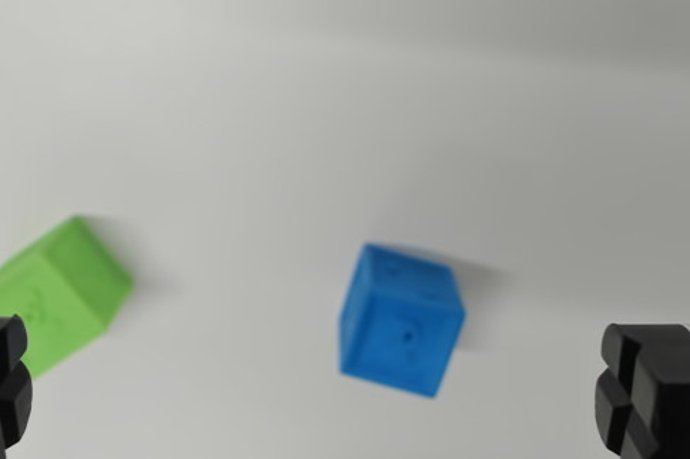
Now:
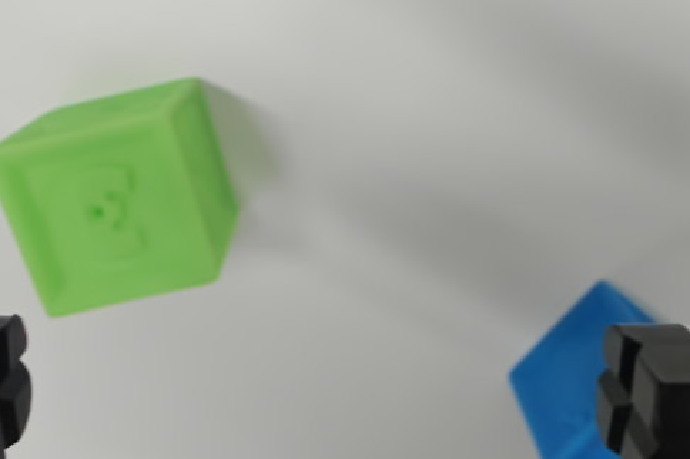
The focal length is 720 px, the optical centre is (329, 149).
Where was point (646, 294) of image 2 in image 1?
[398, 241]
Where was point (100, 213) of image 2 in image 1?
[30, 316]
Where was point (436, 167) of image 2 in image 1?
[235, 213]
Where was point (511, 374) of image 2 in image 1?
[341, 320]
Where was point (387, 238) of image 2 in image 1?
[227, 266]
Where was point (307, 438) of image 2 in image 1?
[239, 404]
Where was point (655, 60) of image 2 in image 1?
[327, 105]
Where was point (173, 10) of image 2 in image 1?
[45, 183]
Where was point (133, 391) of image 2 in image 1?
[123, 411]
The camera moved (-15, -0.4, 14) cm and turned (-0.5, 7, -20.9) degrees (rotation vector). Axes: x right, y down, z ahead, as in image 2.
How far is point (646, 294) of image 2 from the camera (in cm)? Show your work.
In image 1: (398, 241)
Lens distortion: small
Corrected for the turn = (398, 241) rotated by (0.5, -7, 20.9) degrees = (276, 237)
Parallax in x = 276 − 646 = -370 px
Pixels from centre = 276 − 329 = -53 px
Depth = (focal length × move right − pixels from centre × move ahead) / parallax = (720 × (-15) − (-53) × 14) / (-370) = (-10800 − (-742)) / (-370) = -10058 / (-370) = 27.2 cm
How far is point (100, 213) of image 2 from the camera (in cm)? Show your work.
In image 1: (30, 316)
Lens distortion: small
Corrected for the turn = (30, 316) rotated by (0.5, -7, 20.9) degrees = (-120, 179)
Parallax in x = -120 − 100 = -220 px
Pixels from centre = -120 − 329 = -449 px
Depth = (focal length × move right − pixels from centre × move ahead) / parallax = (720 × (-15) − (-449) × 14) / (-220) = (-10800 − (-6286)) / (-220) = -4514 / (-220) = 20.5 cm
